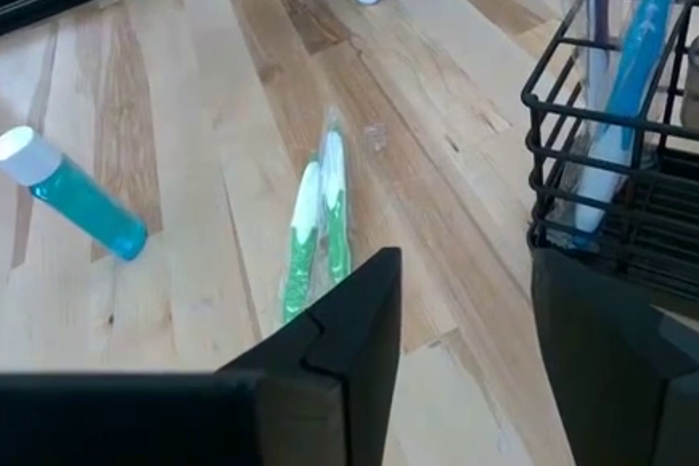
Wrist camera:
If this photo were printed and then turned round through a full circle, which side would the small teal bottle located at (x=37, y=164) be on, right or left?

Left

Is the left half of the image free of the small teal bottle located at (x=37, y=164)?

No

